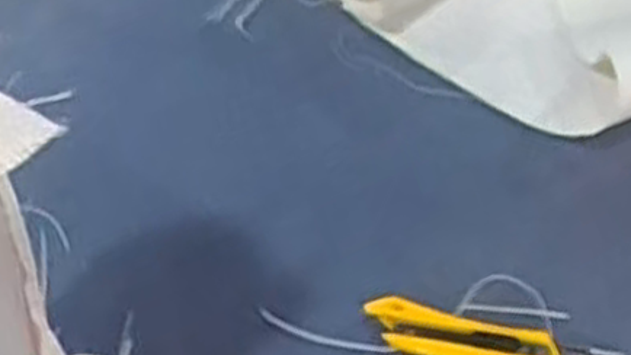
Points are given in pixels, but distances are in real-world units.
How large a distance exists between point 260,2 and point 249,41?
1.77 inches

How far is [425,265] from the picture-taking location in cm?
80.5

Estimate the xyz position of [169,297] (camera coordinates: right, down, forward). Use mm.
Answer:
(-102, 84, 768)

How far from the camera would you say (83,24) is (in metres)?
0.914

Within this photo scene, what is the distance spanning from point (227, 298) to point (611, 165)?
30.3 cm

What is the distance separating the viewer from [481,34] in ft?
2.950

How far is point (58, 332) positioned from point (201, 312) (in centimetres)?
9.8

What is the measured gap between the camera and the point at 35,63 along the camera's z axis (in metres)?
0.888

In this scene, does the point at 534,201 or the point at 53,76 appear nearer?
the point at 534,201

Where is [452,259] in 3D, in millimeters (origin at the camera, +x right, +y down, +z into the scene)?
(103, 62, 804)

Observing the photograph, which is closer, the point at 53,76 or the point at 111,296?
the point at 111,296

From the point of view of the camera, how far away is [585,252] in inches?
30.53

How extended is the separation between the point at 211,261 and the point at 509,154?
238mm

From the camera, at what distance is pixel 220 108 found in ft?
2.870

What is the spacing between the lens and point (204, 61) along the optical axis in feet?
2.957

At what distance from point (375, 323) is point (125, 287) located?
0.585ft

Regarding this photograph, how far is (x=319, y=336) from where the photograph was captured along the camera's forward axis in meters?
0.766

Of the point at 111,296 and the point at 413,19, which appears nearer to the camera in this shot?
the point at 111,296

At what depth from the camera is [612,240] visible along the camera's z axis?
777 mm

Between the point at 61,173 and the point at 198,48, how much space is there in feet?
0.510

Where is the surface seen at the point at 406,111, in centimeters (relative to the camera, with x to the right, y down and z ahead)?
(7.2, -5.2, 85.7)
